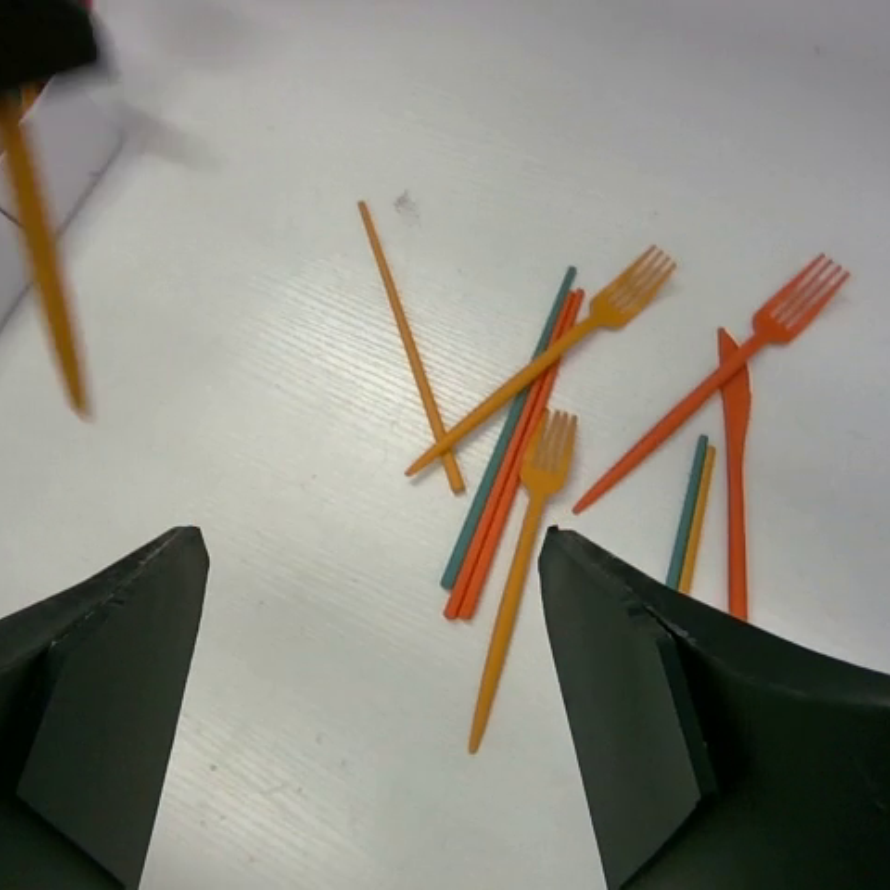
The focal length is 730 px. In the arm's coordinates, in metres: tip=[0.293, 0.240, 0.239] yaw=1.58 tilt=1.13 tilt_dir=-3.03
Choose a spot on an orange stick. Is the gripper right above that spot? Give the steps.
Orange stick: at (462, 601)
Going straight down, the gripper lands at: (474, 601)
Offset right in the picture ≈ -0.006 m
Offset up in the picture ≈ 0.000 m
Picture right, in the arm's axes = (cos(yaw), sin(yaw)) = (cos(1.58), sin(1.58)) = (-0.009, 1.000)
Picture up, in the arm's axes = (-sin(yaw), cos(yaw)) = (-1.000, -0.009)
Move = offset right * picture right + offset up * picture up = -0.006 * (-0.009, 1.000) + 0.000 * (-1.000, -0.009) = (0.000, -0.006) m
Goal = tip + move = (0.293, 0.240) + (0.000, -0.006) = (0.293, 0.234) m
Distance to move = sqrt(0.000^2 + (-0.006)^2) = 0.006 m
Lined up (within 0.02 m)? 0.006 < 0.02, so yes
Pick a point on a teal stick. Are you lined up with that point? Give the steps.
Teal stick: at (570, 277)
Going straight down, the gripper lands at: (474, 601)
Offset right in the picture ≈ 0.060 m
Offset up in the picture ≈ 0.172 m
Picture right, in the arm's axes = (cos(yaw), sin(yaw)) = (cos(1.58), sin(1.58)) = (-0.009, 1.000)
Picture up, in the arm's axes = (-sin(yaw), cos(yaw)) = (-1.000, -0.009)
Move = offset right * picture right + offset up * picture up = 0.060 * (-0.009, 1.000) + 0.172 * (-1.000, -0.009) = (-0.173, 0.058) m
Goal = tip + move = (0.293, 0.240) + (-0.173, 0.058) = (0.120, 0.298) m
Distance to move = sqrt((-0.173)^2 + 0.058^2) = 0.182 m
Lined up (within 0.02 m)? 0.182 >= 0.02, so no
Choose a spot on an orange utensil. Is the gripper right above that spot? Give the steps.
Orange utensil: at (805, 295)
Going straight down, the gripper lands at: (474, 601)
Offset right in the picture ≈ 0.175 m
Offset up in the picture ≈ 0.149 m
Picture right, in the arm's axes = (cos(yaw), sin(yaw)) = (cos(1.58), sin(1.58)) = (-0.009, 1.000)
Picture up, in the arm's axes = (-sin(yaw), cos(yaw)) = (-1.000, -0.009)
Move = offset right * picture right + offset up * picture up = 0.175 * (-0.009, 1.000) + 0.149 * (-1.000, -0.009) = (-0.151, 0.174) m
Goal = tip + move = (0.293, 0.240) + (-0.151, 0.174) = (0.142, 0.414) m
Distance to move = sqrt((-0.151)^2 + 0.174^2) = 0.230 m
Lined up (within 0.02 m)? 0.230 >= 0.02, so no
